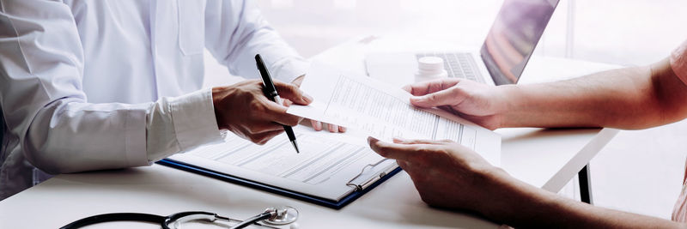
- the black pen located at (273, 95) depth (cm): 112.4
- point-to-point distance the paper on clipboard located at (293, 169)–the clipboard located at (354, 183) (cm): 8.7
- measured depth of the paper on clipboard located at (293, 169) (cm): 114.4
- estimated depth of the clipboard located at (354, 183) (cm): 110.2
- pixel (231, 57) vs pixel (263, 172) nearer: pixel (263, 172)
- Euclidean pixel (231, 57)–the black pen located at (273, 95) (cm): 53.4
